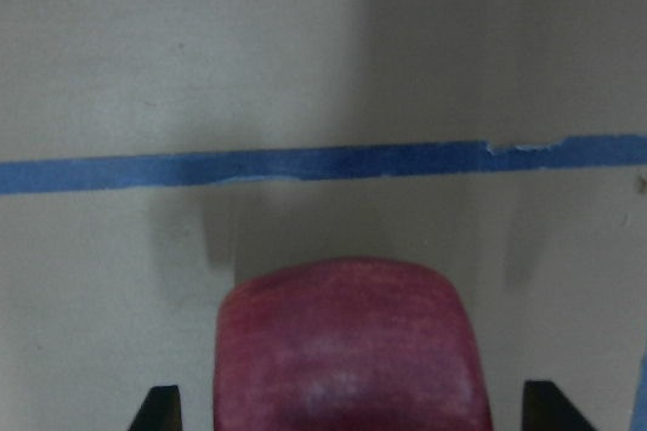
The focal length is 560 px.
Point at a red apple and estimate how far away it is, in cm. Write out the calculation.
Pixel: (347, 373)
Opposite edges: (215, 370), (480, 370)
Size in the image = 480 − 215 = 265 px
Real size ≈ 6.1 cm
Distance from the camera = focal length × real size / size in the image = 560 × 6.1 / 265 = 12.9 cm
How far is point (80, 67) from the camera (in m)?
0.156
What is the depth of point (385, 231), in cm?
17.5
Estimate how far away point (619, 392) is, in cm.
19.8
